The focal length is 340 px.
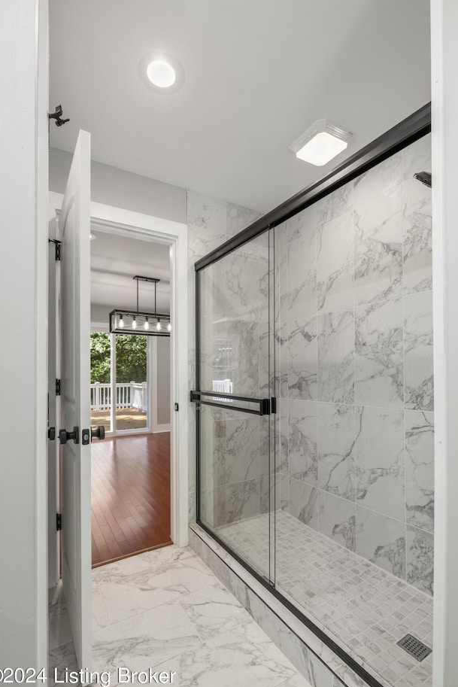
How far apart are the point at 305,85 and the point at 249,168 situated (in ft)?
2.26

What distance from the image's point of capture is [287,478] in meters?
2.62

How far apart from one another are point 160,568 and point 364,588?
1.13 meters

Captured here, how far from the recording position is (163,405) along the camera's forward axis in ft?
22.5

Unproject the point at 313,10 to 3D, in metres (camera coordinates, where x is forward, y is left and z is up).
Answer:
(1.24, -0.31, 1.21)

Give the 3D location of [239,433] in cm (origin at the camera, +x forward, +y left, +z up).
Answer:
(200, -6, -54)

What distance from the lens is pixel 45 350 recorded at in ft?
2.58

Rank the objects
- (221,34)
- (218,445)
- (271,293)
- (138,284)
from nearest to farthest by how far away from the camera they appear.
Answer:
(221,34)
(271,293)
(218,445)
(138,284)

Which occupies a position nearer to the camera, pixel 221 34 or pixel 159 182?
pixel 221 34

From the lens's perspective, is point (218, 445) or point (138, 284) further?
point (138, 284)

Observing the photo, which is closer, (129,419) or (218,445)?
(218,445)

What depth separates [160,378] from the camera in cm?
684

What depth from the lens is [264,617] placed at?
1.49 metres

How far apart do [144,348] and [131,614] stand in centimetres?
610

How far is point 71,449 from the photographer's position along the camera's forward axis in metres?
1.42

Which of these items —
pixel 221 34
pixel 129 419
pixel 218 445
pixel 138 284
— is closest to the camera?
pixel 221 34

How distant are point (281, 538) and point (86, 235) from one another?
2.16 meters

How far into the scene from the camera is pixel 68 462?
60.5 inches

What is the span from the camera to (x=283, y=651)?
1.38 meters

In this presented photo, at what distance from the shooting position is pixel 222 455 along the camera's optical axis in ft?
7.06

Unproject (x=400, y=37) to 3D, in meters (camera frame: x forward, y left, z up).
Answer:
(1.33, -0.67, 1.19)

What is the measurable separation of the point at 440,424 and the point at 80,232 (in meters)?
1.26

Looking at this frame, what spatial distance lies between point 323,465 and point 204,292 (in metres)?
1.45
